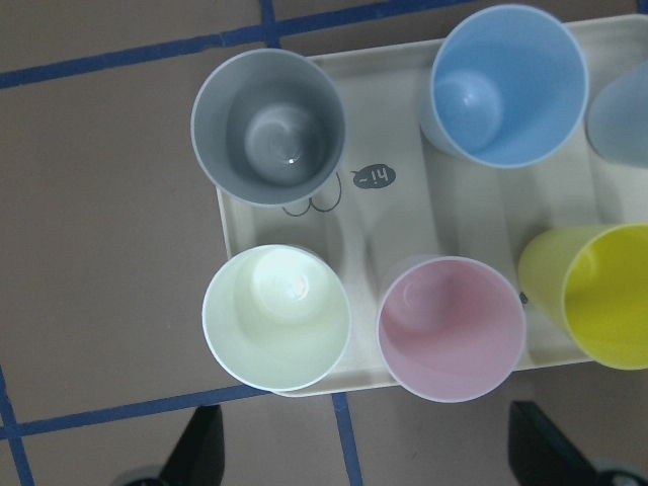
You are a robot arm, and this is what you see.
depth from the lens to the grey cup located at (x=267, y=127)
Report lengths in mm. 302
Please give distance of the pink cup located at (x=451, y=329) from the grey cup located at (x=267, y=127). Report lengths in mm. 171
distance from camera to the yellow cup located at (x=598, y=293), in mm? 286
